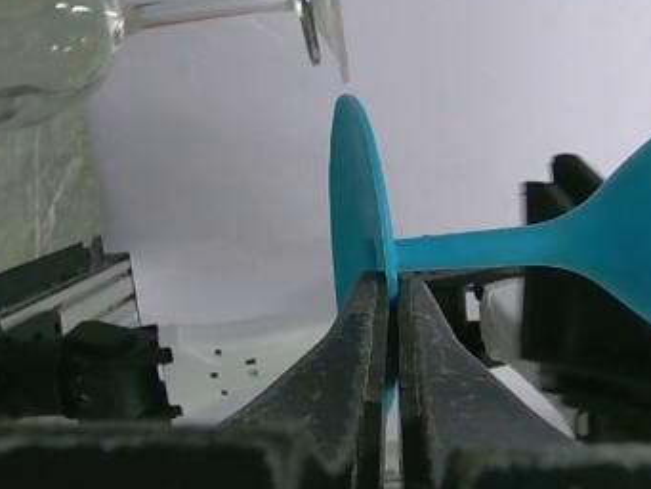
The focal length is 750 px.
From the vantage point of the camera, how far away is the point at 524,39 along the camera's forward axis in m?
0.816

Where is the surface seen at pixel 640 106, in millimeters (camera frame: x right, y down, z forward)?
(362, -159, 815)

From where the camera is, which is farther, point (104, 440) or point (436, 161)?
point (436, 161)

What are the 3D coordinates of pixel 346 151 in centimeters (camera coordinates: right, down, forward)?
(0.5, -2.1, 17.0)

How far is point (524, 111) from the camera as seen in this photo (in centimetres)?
83.1

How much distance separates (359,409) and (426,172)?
0.788 meters

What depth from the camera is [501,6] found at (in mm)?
812

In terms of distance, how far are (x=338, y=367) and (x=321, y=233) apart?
2.584ft

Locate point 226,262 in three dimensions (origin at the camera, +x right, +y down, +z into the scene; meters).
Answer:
(-0.115, 0.020, 0.905)

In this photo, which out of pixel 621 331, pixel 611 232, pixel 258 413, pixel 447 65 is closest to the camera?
pixel 258 413

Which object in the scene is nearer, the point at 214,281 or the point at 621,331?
the point at 621,331

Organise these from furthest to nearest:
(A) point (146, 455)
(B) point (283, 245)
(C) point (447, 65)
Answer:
(B) point (283, 245), (C) point (447, 65), (A) point (146, 455)

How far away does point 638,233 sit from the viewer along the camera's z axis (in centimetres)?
13.9

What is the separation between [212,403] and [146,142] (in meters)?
0.393

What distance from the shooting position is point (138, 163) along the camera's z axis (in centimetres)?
89.3

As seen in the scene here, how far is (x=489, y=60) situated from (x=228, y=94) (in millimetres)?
303

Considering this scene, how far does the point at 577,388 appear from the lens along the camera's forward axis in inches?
12.60

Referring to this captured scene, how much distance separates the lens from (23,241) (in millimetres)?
704

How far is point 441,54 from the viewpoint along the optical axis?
0.829 meters

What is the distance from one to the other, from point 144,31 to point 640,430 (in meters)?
0.728

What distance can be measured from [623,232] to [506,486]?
0.395 feet

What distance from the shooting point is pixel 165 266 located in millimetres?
915
